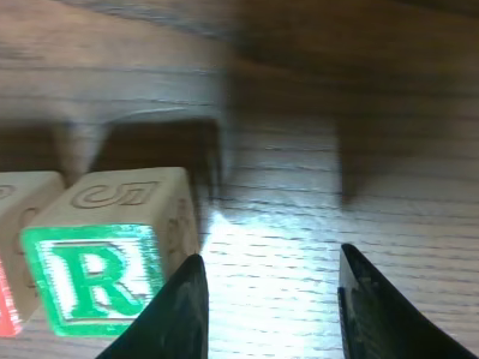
Operator: fingers to the cube at <112, 239> how far
Report lengths in m.
Robot: 0.036 m
